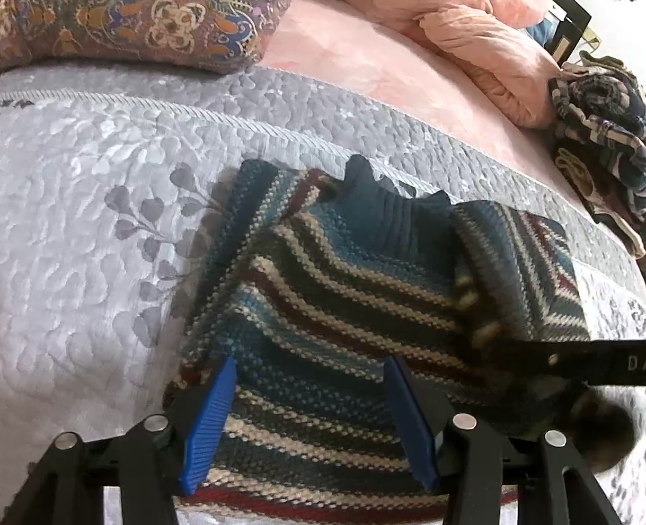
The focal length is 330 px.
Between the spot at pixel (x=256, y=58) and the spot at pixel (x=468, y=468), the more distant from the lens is the spot at pixel (x=256, y=58).
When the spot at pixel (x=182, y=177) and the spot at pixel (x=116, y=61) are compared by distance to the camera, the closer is the spot at pixel (x=182, y=177).
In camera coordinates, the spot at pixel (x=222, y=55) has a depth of 285 mm.
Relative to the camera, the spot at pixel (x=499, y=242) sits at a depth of 229 mm.
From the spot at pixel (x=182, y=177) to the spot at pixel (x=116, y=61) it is 247 mm.
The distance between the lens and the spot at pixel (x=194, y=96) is 302 mm.
